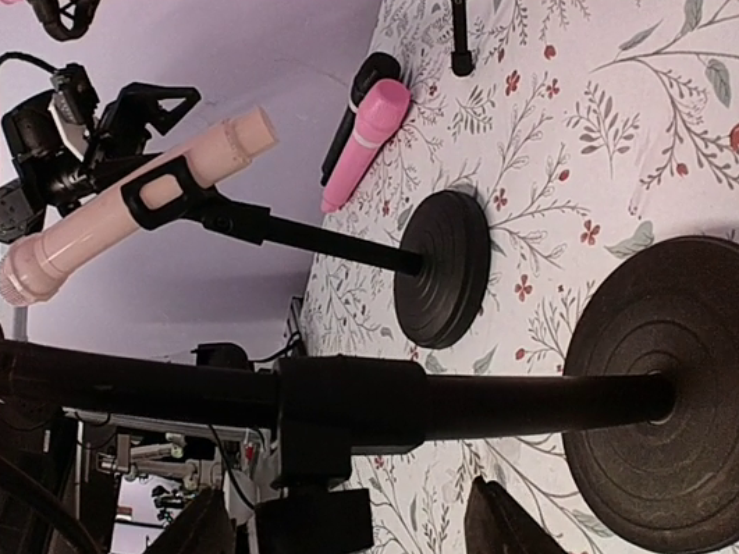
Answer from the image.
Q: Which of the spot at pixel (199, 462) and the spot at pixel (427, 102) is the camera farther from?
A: the spot at pixel (199, 462)
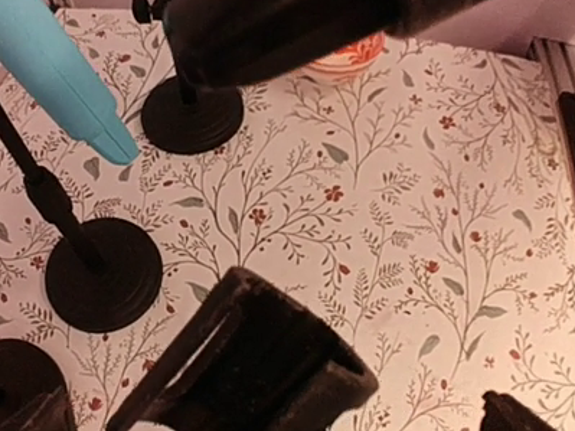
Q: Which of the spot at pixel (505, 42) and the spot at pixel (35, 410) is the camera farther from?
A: the spot at pixel (505, 42)
